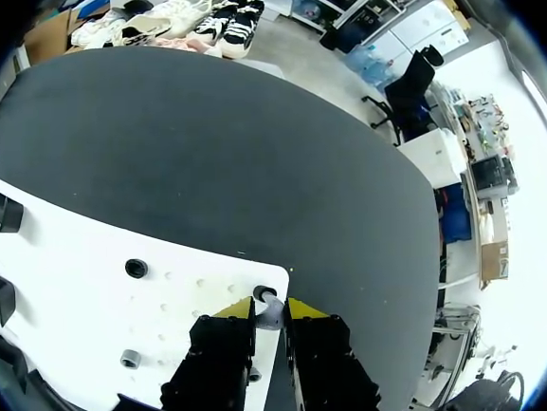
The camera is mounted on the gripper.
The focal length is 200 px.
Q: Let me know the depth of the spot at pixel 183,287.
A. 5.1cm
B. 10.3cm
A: B.
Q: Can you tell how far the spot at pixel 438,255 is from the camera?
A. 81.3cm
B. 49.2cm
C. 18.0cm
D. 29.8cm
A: D.
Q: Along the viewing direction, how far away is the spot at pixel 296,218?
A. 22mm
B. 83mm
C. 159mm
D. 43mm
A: C.
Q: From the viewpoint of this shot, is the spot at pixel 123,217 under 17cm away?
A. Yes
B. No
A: A.
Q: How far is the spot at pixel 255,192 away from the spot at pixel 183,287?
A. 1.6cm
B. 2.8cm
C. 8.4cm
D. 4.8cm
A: C.
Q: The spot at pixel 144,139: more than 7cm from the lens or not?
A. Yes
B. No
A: A.
